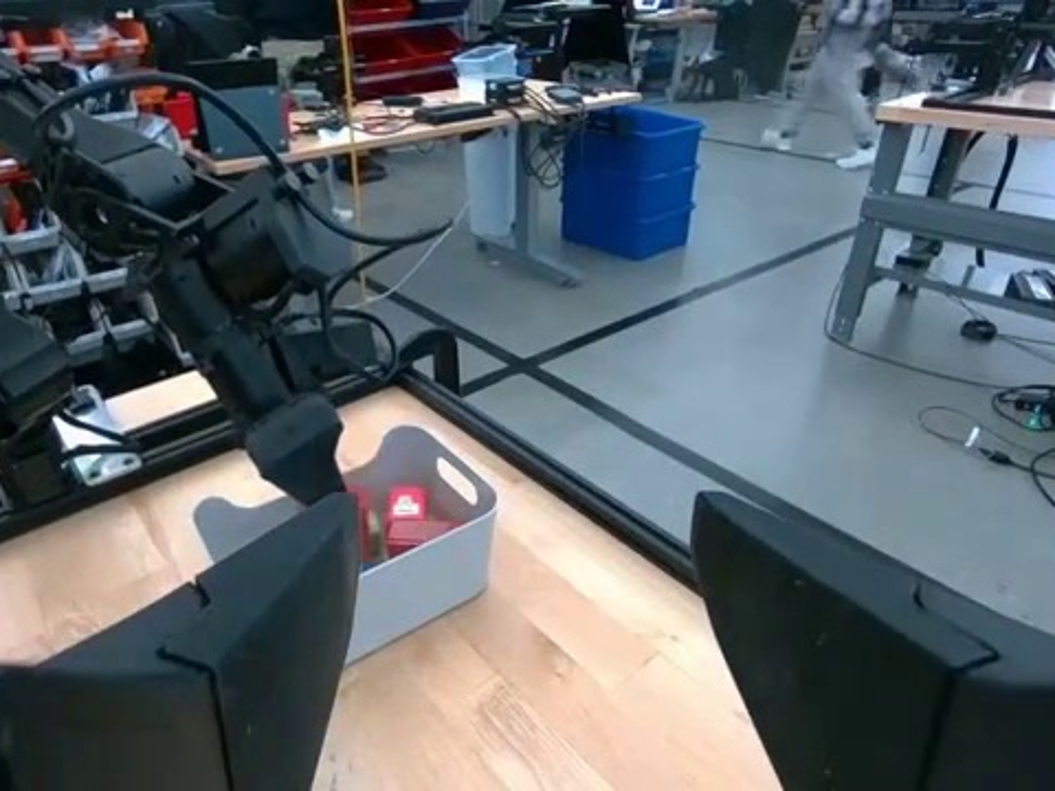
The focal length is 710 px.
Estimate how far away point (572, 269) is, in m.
3.260
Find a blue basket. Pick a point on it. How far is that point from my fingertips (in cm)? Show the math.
Where the fingertips would meet: at (523, 518), depth ≈ 10.9 cm
Blue basket: at (640, 141), depth ≈ 311.3 cm
Forward = object depth - fingertip depth = 311.3 - 10.9 = 300.4 cm
Right of the fingertips ≈ 81.0 cm
Down from the fingertips ≈ -115.3 cm
Straight-line distance = √(forward² + right² + down²) = √(300.4² + 81.0² + (-115.3)²) = 331.8 cm
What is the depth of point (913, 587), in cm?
7.1
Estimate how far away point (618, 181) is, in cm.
328.4
